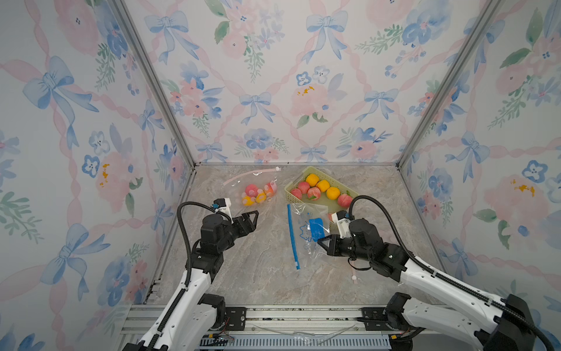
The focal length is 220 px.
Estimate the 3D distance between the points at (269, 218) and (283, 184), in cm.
21.3
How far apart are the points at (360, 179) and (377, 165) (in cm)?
17.4
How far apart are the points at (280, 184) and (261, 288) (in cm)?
51.0
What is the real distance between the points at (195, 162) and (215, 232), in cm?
77.6
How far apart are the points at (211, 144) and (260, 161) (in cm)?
27.8
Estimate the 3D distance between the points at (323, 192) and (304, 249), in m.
0.38
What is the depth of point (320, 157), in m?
1.24
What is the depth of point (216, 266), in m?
0.58
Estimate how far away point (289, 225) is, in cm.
80.2
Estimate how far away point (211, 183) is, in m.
1.14
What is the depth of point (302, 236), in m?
0.77
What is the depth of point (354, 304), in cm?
79.3
